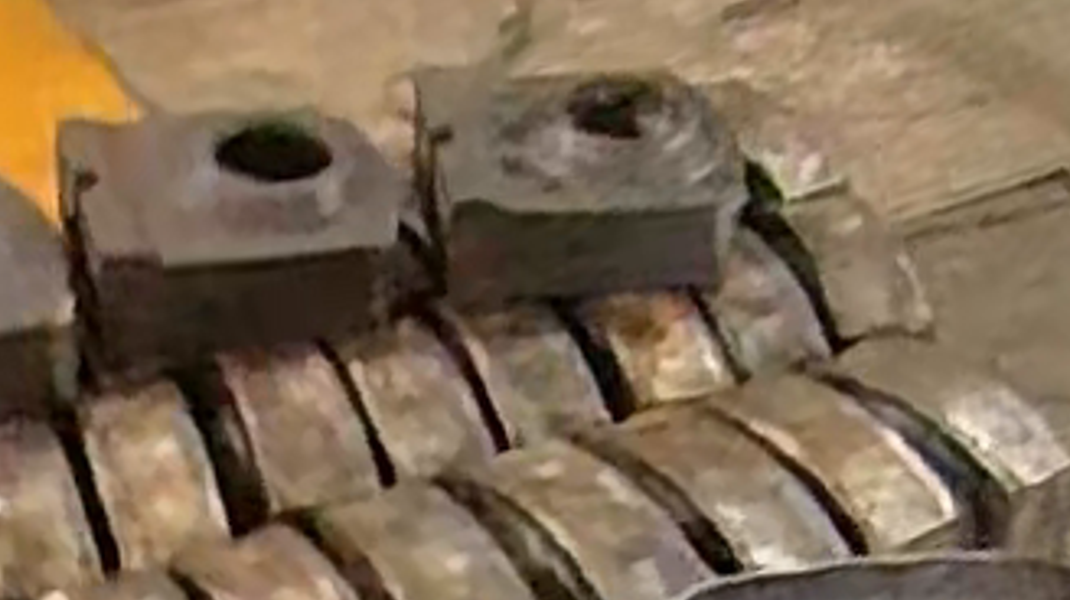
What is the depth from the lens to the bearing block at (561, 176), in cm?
122.7
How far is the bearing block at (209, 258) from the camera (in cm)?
119.3
